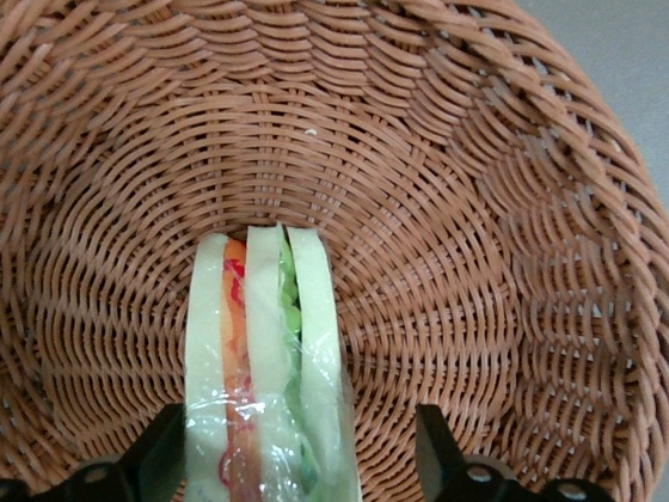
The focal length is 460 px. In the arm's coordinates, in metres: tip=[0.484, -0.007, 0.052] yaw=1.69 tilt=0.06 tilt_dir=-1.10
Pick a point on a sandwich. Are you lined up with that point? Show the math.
Sandwich: pixel (268, 385)
Spot straight below the gripper: (305, 418)
Gap right in the image ≈ -0.009 m
Gap up in the image ≈ 0.021 m
Image right, in the arm's axes = (cos(yaw), sin(yaw)) = (cos(1.69), sin(1.69)) = (-0.119, 0.993)
Image up, in the arm's axes = (-sin(yaw), cos(yaw)) = (-0.993, -0.119)
Move = gap right × image right + gap up × image up = -0.009 × (-0.119, 0.993) + 0.021 × (-0.993, -0.119) = (-0.020, -0.011) m
New position = tip + move = (0.484, -0.007) + (-0.020, -0.011) = (0.464, -0.018) m
Length of the move = √((-0.020)² + (-0.011)²) = 0.023 m
Lined up (within 0.02 m)? 0.023 ≥ 0.02, so no
